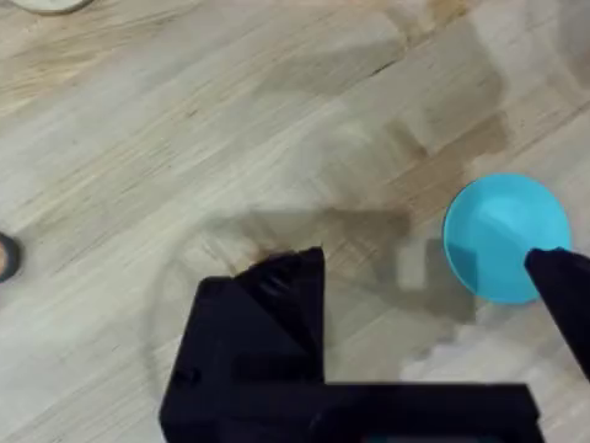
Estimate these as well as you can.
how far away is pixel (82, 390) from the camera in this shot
37.8 cm.
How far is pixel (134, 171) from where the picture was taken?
39.6 cm.
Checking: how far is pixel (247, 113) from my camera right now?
40.1 cm.
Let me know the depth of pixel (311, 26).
40.9 cm.
